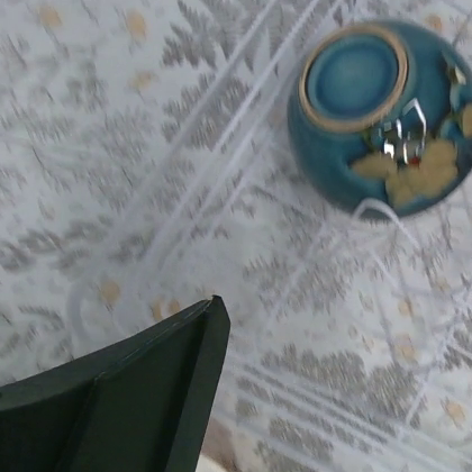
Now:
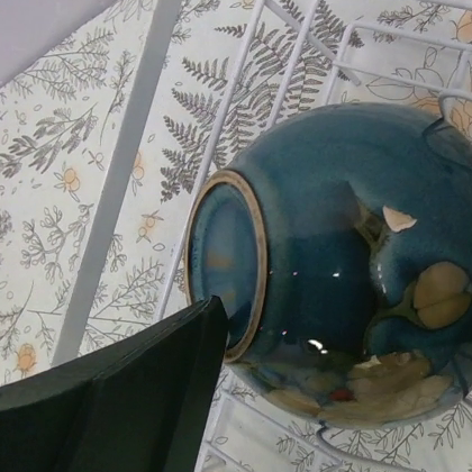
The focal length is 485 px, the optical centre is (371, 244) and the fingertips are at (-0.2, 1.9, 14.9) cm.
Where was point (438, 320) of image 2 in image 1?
[469, 129]
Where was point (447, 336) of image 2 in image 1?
[469, 140]
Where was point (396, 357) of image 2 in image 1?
[449, 144]
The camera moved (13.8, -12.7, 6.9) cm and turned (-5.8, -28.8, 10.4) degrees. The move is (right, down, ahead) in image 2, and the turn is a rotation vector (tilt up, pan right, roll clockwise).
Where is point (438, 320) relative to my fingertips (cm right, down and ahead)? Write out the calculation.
In image 1: (469, 129)
Lens distortion: small
With the camera's turn undone = (469, 129) rotated by (5.8, 28.8, -10.4) degrees = (751, -13)
Disparity in y = -13 - 320 = -333 px
Pixels from centre = -13 - 244 = -257 px
Depth = (focal length * move down - pixels from centre * move ahead) / disparity = (485 * (-12.7) - (-257) * 6.9) / (-333) = (-6159.5 - (-1773.3)) / (-333) = -4386.2 / (-333) = 13.2 cm
Right of the camera = (x - centre x) * depth / focal length = (438 - 371) * 13.2 / 485 = 1.8 cm
Down from the camera = (y - centre y) * depth / focal length = (320 - 244) * 13.2 / 485 = 2.1 cm
From the fingertips = (right, down, depth) - fingertips = (1.8, 2.1, 13.2) - (-0.2, 1.9, 14.9) = (2.0, 0.2, -1.7) cm
Between the fingers? maybe
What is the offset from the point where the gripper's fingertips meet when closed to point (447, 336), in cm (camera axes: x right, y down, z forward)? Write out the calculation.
In image 1: (469, 140)
Lens distortion: small
With the camera's turn undone = (469, 140) rotated by (5.8, 28.8, -10.4) degrees = (753, 2)
Disparity in y = 2 - 336 = -334 px
Pixels from centre = 2 - 244 = -242 px
Depth = (focal length * move down - pixels from centre * move ahead) / disparity = (485 * (-12.7) - (-242) * 6.9) / (-334) = (-6159.5 - (-1669.8)) / (-334) = -4489.7 / (-334) = 13.4 cm
Right of the camera = (x - centre x) * depth / focal length = (447 - 371) * 13.4 / 485 = 2.1 cm
Down from the camera = (y - centre y) * depth / focal length = (336 - 244) * 13.4 / 485 = 2.5 cm
From the fingertips = (right, down, depth) - fingertips = (2.1, 2.5, 13.4) - (-0.2, 1.9, 14.9) = (2.3, 0.6, -1.5) cm
Between the fingers? maybe
